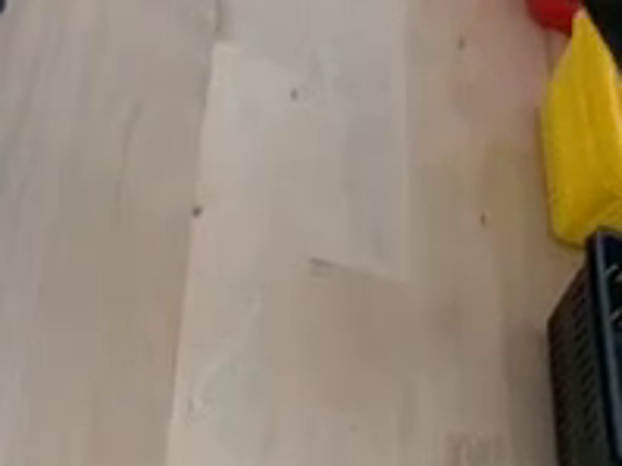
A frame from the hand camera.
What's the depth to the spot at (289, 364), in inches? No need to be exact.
around 15 in

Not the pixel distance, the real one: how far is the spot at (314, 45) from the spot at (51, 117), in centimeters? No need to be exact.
around 13 cm

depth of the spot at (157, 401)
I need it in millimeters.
around 355 mm

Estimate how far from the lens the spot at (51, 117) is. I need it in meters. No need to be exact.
around 0.40 m

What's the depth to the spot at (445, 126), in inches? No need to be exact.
around 19 in

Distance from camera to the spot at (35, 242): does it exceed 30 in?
no

